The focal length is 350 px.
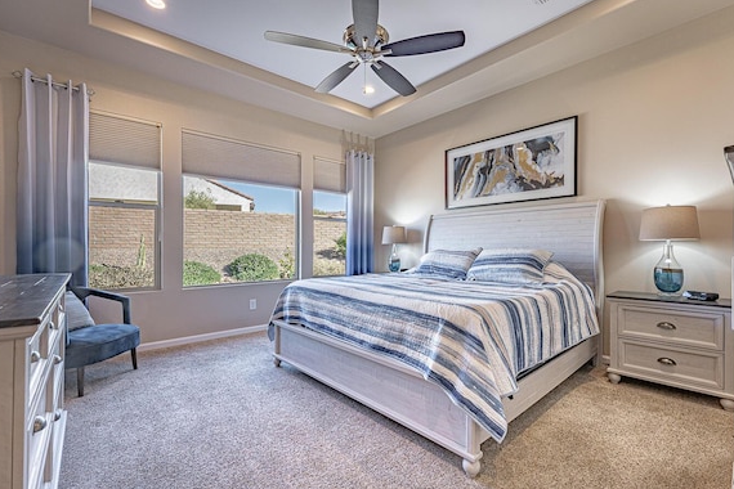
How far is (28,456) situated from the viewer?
966mm

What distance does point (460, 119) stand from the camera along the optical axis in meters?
4.47

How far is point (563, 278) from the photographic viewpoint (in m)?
3.00

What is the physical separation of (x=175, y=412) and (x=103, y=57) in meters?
3.34

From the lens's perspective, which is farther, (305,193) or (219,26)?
(305,193)

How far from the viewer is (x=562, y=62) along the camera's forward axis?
3410mm

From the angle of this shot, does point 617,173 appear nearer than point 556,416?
No

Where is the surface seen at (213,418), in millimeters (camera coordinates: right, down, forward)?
(-990, 1125, 2221)

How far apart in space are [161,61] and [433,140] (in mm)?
3246

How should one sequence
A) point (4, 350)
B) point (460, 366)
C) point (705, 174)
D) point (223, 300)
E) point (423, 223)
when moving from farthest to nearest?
point (423, 223) > point (223, 300) > point (705, 174) > point (460, 366) > point (4, 350)

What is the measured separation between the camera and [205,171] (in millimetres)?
4079

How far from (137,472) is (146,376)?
146 centimetres

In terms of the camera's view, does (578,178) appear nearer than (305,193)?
Yes

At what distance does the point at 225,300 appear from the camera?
4232 mm

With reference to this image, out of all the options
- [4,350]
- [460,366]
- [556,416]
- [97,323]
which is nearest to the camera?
[4,350]

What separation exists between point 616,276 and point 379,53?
9.36 feet

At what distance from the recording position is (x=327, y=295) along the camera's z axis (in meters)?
2.65

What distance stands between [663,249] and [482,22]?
249 centimetres

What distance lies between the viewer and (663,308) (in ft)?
8.20

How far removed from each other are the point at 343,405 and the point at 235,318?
7.95 feet

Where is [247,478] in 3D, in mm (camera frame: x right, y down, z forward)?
(-573, 1126, 1651)

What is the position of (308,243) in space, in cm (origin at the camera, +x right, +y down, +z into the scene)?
(-83, -1, 495)

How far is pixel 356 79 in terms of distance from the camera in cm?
407
